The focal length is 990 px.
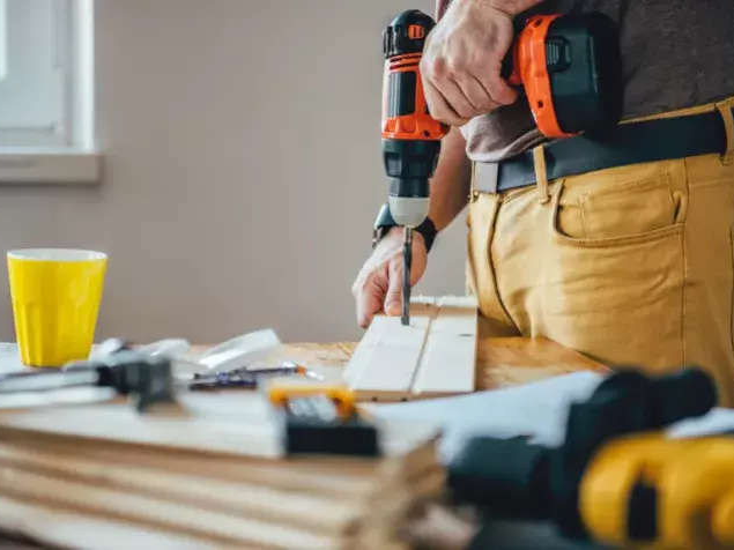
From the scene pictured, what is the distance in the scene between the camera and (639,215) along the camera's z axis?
3.44 ft

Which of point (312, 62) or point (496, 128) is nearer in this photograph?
point (496, 128)

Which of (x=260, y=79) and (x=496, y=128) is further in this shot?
(x=260, y=79)

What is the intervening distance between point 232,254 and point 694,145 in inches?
43.9

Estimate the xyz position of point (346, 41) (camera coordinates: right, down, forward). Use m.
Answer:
(-0.04, -0.46, 1.96)

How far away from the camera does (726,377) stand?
1.09m

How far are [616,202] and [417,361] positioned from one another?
32cm

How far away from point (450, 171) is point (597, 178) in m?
0.41

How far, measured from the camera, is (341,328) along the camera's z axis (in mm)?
2017

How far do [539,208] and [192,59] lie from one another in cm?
99

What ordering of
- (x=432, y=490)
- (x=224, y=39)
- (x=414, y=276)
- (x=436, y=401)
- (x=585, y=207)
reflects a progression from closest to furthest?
(x=432, y=490) → (x=436, y=401) → (x=585, y=207) → (x=414, y=276) → (x=224, y=39)

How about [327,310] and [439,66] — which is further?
[327,310]

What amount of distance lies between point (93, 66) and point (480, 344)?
3.79 ft

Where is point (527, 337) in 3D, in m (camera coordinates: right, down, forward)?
(0.19, 0.07, 1.15)

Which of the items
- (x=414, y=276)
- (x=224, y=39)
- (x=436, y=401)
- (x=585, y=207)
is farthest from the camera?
(x=224, y=39)

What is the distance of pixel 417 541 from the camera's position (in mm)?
444

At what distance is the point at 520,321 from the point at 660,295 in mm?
210

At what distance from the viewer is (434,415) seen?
2.20 ft

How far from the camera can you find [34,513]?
1.59ft

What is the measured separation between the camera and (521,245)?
1.19m

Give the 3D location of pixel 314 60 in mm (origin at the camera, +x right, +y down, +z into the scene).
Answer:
(-103, -423, 1954)

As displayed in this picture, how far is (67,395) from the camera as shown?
62cm

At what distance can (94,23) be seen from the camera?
6.14 feet
